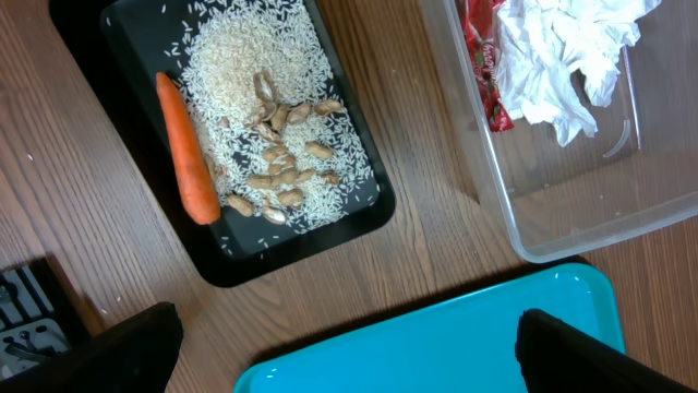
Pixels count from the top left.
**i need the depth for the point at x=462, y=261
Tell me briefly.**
Estimated at 362 millimeters.

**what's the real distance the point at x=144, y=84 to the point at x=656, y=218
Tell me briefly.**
About 413 millimeters.

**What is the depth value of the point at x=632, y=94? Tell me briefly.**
Roughly 325 millimeters.

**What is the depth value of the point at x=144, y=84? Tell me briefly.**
Maybe 304 millimeters.

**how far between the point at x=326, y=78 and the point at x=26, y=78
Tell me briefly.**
Just about 260 millimeters.

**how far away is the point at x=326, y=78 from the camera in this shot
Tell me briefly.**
That's 309 millimeters.

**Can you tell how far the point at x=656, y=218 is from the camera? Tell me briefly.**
Close to 247 millimeters.

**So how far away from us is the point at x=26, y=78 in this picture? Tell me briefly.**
I'd say 305 millimeters.

